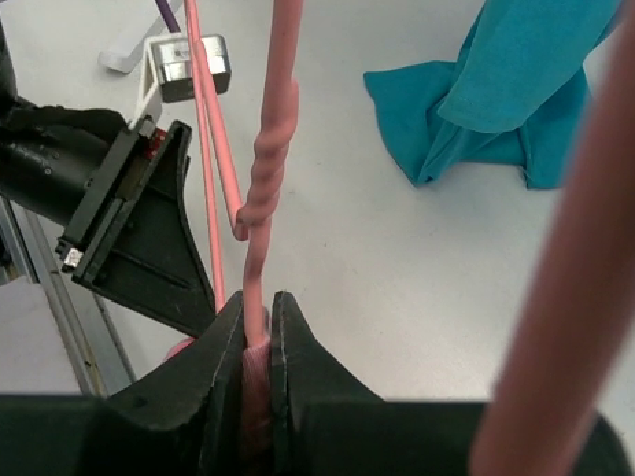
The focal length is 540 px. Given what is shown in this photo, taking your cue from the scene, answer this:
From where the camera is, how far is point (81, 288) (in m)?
0.48

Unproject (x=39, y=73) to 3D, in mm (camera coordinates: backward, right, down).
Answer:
(-608, -326, -192)

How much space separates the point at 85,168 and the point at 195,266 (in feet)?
0.27

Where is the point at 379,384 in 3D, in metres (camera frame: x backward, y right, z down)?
(-0.439, 0.050, 0.120)

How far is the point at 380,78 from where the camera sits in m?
0.61

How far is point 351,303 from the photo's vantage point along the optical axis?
0.47 meters

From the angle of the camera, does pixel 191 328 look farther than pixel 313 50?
No

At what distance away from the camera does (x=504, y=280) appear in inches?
19.31

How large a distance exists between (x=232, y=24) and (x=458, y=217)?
1.207 ft

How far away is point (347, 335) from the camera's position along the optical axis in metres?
0.46

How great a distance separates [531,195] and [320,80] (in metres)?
0.26

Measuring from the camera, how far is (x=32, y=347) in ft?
1.45

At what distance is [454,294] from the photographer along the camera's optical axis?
0.48 metres

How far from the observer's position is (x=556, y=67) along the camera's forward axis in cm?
30.5

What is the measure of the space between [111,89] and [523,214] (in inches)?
18.13

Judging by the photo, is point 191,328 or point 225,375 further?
point 191,328

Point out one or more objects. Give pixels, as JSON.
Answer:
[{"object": "hanger", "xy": [269, 168]}]
